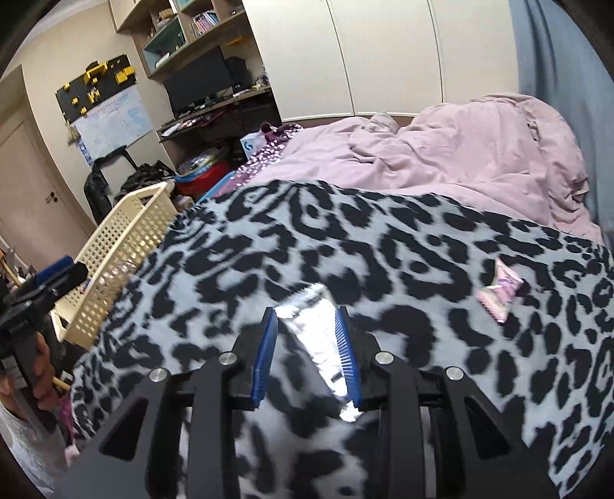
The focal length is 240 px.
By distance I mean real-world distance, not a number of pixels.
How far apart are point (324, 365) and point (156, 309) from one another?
0.608 feet

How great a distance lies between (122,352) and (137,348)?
0.092 ft

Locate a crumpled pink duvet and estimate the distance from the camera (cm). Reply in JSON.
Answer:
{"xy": [461, 154], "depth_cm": 51.7}

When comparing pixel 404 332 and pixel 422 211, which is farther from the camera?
pixel 422 211

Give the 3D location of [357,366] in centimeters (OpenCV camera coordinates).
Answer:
(1.8, 4.0, 7.6)

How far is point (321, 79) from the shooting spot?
957 millimetres

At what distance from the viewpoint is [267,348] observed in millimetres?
89

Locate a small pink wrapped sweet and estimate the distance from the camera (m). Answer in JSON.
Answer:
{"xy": [501, 292], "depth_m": 0.122}

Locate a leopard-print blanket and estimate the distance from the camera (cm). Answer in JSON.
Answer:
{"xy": [403, 246], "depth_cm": 19.0}

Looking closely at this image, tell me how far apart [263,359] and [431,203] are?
0.21 m

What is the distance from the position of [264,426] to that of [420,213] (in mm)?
221

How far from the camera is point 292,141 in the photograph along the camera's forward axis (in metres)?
1.00

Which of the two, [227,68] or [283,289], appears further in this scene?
[227,68]

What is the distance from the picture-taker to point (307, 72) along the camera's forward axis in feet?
3.12

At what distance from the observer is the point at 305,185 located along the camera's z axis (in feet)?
0.89

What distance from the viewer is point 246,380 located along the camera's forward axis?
69 mm

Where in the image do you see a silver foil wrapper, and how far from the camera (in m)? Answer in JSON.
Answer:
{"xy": [313, 330], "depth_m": 0.149}

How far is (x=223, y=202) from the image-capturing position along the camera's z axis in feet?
1.04

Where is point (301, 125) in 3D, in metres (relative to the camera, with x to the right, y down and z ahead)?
(-0.028, -0.733, 1.218)

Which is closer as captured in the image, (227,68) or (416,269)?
(416,269)

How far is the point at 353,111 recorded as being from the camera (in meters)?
1.04
